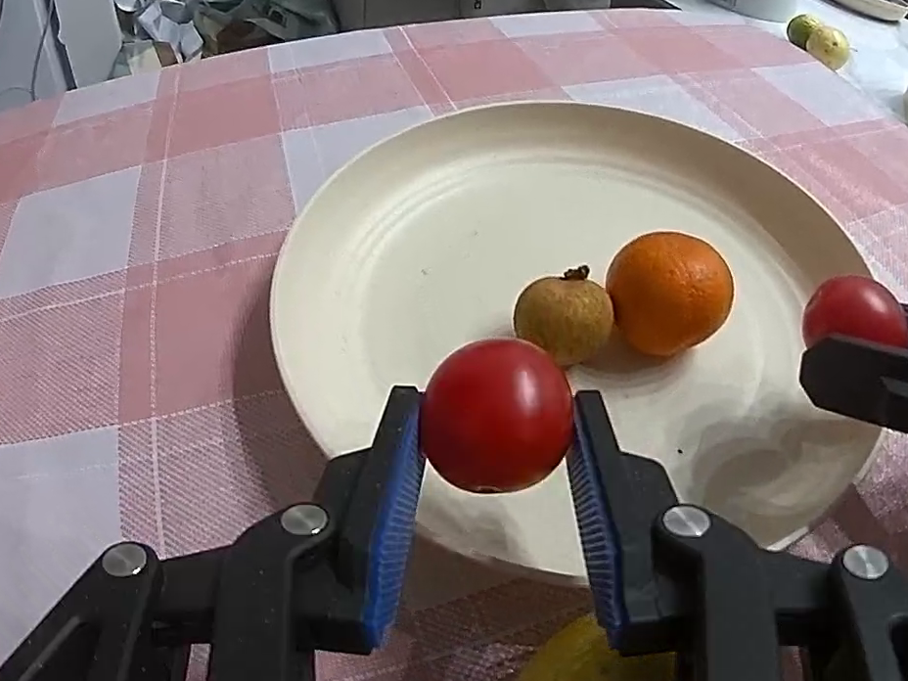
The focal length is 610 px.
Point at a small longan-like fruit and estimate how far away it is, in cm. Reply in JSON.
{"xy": [565, 318], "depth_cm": 19.0}
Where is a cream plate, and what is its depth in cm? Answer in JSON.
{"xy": [413, 183], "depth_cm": 25.9}
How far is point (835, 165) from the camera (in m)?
0.325
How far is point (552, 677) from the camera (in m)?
0.097
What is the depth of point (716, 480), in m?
0.171
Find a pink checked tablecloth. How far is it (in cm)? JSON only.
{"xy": [22, 321], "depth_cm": 20.4}
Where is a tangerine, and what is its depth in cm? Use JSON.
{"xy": [670, 295], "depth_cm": 19.1}
